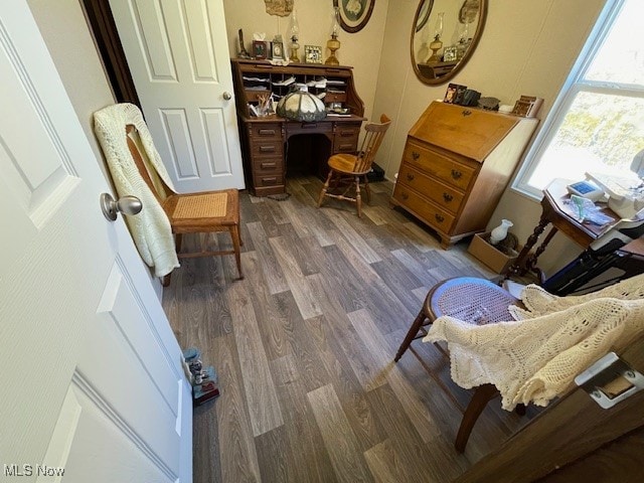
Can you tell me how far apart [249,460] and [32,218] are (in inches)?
42.9

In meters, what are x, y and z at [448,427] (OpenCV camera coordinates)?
(0.55, 0.81, 1.12)

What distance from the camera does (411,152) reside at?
2299 mm

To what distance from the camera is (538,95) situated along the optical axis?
181 centimetres

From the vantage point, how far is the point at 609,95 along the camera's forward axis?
5.14ft

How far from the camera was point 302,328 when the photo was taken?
1480mm

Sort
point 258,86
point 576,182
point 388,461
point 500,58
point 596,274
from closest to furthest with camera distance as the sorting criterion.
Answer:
1. point 388,461
2. point 596,274
3. point 576,182
4. point 500,58
5. point 258,86

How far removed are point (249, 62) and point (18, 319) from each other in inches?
109

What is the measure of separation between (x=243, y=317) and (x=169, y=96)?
1.93 metres

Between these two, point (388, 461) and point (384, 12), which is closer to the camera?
point (388, 461)

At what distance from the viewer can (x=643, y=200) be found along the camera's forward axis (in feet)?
4.20

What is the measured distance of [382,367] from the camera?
1325 millimetres

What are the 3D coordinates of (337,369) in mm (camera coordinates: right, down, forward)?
(79, 652, 1302)

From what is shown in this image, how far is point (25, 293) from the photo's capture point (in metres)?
0.30

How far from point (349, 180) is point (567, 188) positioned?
1.86 m

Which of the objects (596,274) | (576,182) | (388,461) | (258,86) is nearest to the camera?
(388,461)

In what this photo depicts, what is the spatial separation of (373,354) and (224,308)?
0.91 meters

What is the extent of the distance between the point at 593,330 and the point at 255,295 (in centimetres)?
152

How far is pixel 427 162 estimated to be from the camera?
217cm

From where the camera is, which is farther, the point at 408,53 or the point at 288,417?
the point at 408,53

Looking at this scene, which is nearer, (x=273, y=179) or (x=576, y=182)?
(x=576, y=182)

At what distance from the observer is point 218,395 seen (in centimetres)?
116

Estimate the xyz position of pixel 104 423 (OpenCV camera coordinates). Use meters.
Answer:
(-0.37, 0.31, 0.44)
